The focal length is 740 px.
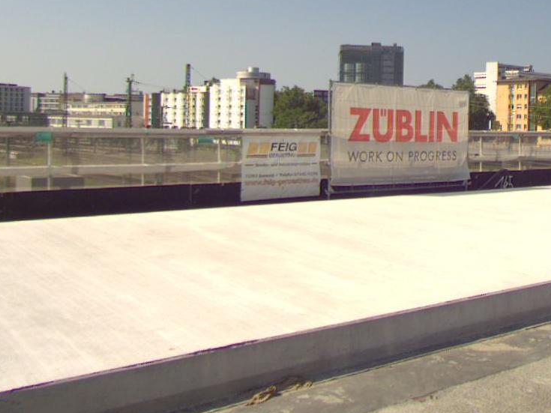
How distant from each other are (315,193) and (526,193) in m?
3.81

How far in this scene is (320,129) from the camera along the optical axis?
12.3m

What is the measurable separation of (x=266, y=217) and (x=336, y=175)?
3.18 m

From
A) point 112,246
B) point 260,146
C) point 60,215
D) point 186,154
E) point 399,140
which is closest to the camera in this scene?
point 112,246

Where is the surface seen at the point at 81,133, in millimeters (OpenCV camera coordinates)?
(-2536, -943, 10290)

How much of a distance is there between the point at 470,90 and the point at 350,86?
2.91m

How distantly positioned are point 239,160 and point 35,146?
9.77ft

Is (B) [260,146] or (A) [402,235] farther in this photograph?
(B) [260,146]

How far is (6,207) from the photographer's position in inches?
393

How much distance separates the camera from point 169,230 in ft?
28.2

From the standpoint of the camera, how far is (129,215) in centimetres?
966

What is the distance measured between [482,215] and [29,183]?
5.97m

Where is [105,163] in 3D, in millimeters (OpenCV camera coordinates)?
(-2278, -577, 10561)

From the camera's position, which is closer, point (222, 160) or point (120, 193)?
point (120, 193)

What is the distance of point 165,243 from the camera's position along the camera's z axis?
785 cm

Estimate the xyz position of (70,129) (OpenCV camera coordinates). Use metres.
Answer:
(-2.66, -1.00, 10.27)

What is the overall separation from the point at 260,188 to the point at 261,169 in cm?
28

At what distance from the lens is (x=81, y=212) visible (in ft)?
34.2

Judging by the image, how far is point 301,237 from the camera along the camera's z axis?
27.0ft

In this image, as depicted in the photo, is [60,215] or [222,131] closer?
[60,215]

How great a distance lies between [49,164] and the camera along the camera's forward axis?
10.2m

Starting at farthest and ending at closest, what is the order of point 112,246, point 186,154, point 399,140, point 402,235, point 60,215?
point 399,140
point 186,154
point 60,215
point 402,235
point 112,246

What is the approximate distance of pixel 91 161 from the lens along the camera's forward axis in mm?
10359
